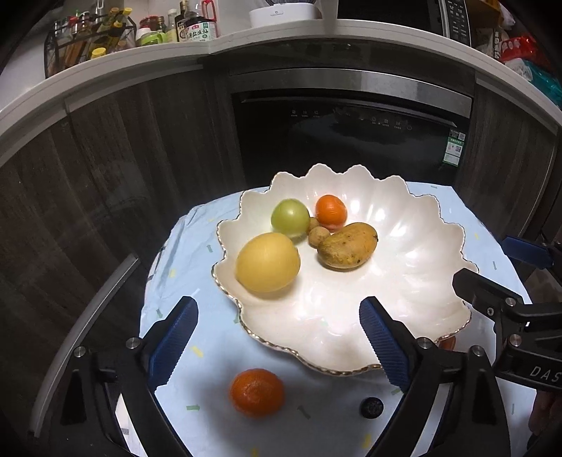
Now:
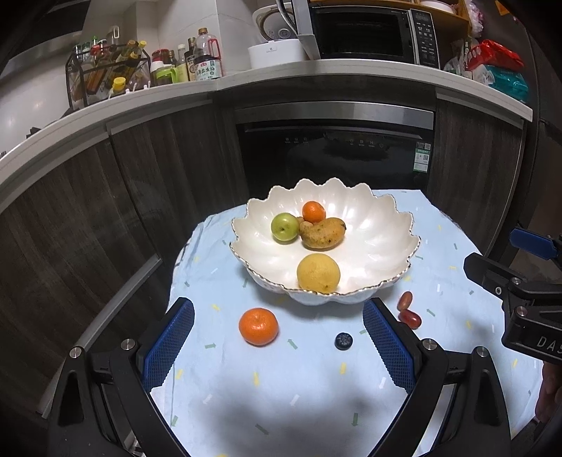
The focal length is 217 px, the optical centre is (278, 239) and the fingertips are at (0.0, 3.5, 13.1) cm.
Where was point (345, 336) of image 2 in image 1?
[374, 402]
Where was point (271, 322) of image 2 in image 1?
[273, 388]
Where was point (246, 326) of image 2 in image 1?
[238, 395]
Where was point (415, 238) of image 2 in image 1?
[470, 265]
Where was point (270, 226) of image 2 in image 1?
[271, 221]
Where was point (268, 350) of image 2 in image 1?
[270, 421]
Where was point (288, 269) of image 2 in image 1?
[298, 300]
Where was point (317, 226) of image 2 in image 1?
[341, 236]
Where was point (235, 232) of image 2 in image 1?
[222, 245]
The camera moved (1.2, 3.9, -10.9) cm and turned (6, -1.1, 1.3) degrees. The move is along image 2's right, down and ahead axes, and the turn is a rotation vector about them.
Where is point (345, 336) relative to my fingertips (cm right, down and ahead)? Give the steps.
In image 1: (374, 402)
Lens distortion: too large to triangulate
Depth ≈ 22.3 cm
Right of the camera ≈ 7.7 cm
Down from the camera ≈ 11.1 cm
From the fingertips = (right, down, depth) − fingertips = (7.7, 11.1, 22.3) − (0.0, 3.5, 13.1) = (7.7, 7.6, 9.2) cm
Would the fingertips close on that exact spot? no
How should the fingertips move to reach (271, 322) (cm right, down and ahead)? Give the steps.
In image 1: (273, 388)
Lens distortion: too large to triangulate
Depth ≈ 23.3 cm
Right of the camera ≈ -0.8 cm
Down from the camera ≈ 9.4 cm
From the fingertips = (right, down, depth) − fingertips = (-0.8, 9.4, 23.3) − (0.0, 3.5, 13.1) = (-0.8, 5.9, 10.2) cm
Would the fingertips close on that exact spot? no
